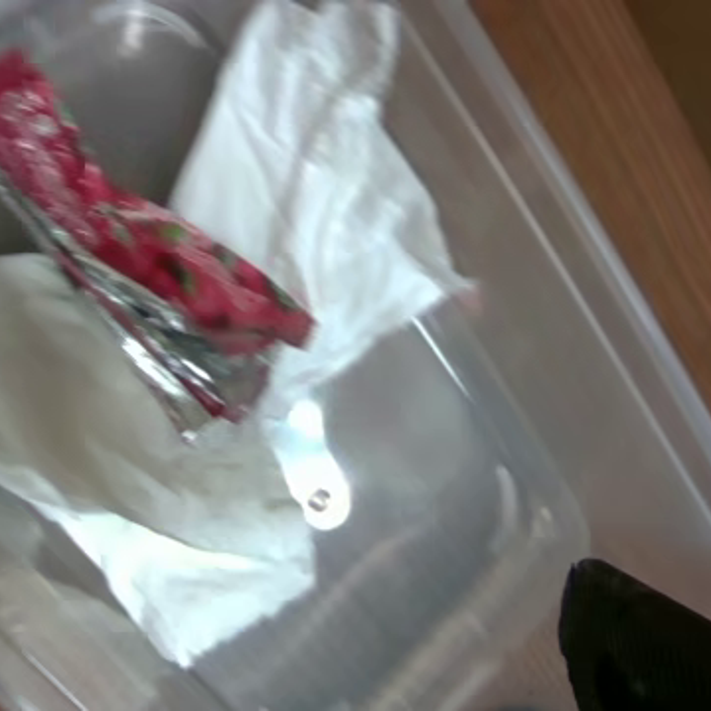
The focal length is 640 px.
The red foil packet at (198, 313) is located 11.4 cm from the end effector's fingertips.
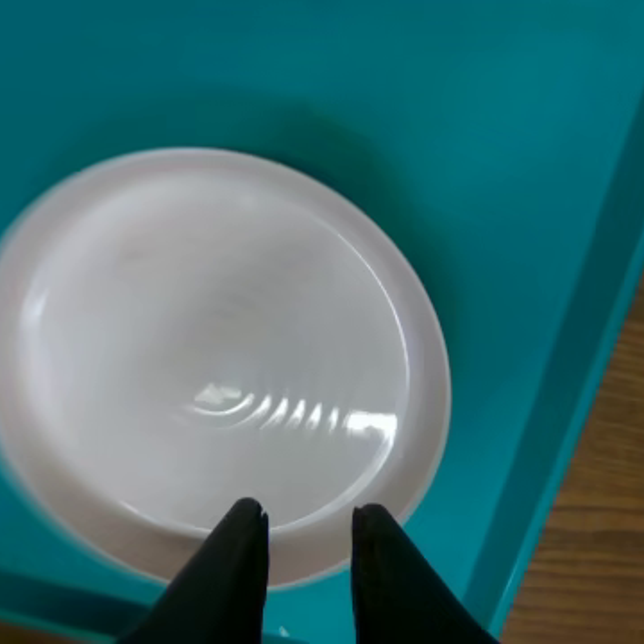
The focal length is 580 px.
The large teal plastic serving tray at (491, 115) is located 17.6 cm from the end effector's fingertips.
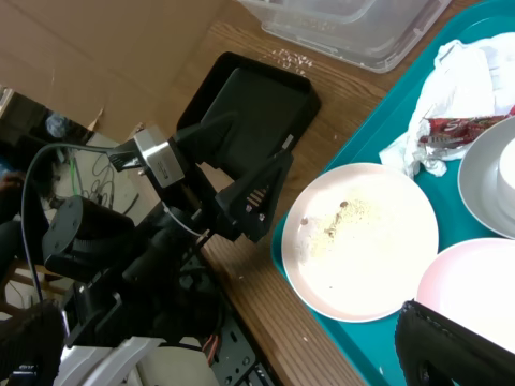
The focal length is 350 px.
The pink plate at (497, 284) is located 32.9 cm from the end effector's fingertips.
